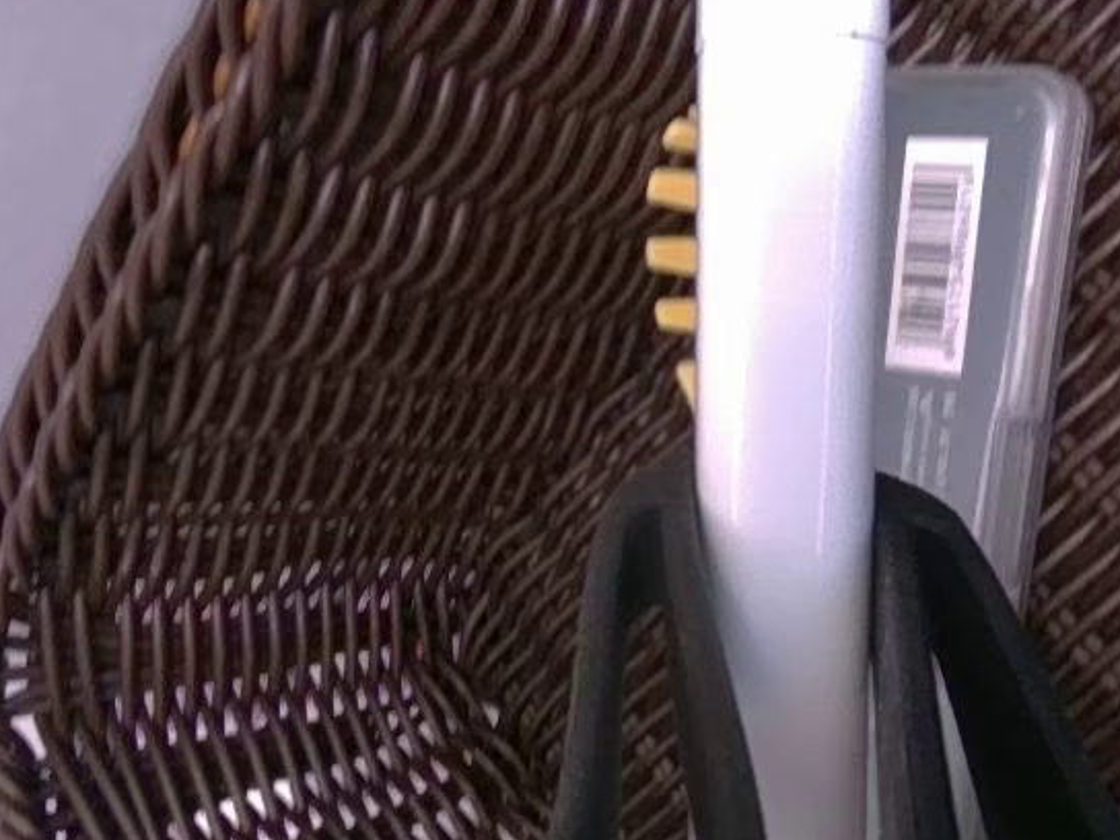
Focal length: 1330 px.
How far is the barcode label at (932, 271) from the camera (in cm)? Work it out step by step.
Physical size ≈ 3.5 cm
Endpoints: (921, 371), (947, 138)
Size in the image = √((947 - 921)² + (371 - 138)²) = 234 px
Depth = focal length × physical size / size in the image = 1330 × 3.5 / 234 = 19.9 cm
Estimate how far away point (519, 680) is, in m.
0.284
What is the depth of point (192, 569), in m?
0.244
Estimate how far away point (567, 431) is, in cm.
26.3
